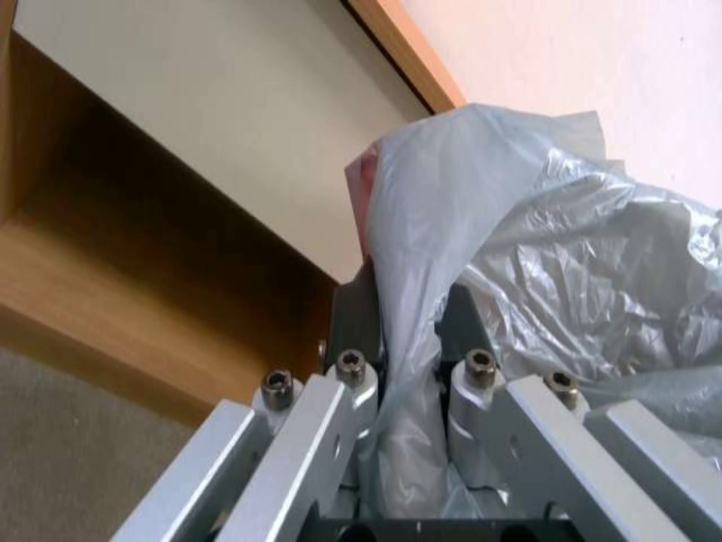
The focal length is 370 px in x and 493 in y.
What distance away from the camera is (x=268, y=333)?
0.57 metres

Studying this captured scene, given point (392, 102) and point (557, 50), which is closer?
point (392, 102)

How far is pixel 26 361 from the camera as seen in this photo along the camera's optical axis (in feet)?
1.27

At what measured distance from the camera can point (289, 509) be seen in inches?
2.48

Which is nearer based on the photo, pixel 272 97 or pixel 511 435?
pixel 511 435

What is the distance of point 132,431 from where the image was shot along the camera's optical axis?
1.404 feet

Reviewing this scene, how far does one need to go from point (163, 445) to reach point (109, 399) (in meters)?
0.07

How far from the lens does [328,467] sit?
80 mm

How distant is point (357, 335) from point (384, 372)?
1.2 cm

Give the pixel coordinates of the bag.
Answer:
[526,248]

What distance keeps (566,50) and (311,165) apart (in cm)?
55.5

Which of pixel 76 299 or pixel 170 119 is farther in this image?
pixel 76 299

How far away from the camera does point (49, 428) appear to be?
37.5 cm

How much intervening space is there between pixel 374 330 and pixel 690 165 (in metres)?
0.97

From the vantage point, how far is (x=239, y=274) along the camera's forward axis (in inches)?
22.89

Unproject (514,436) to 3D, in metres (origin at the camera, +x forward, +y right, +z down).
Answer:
(0.081, 0.034, 0.028)

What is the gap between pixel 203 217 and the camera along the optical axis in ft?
1.89

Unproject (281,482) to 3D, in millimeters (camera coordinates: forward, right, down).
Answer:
(66, -14, 29)
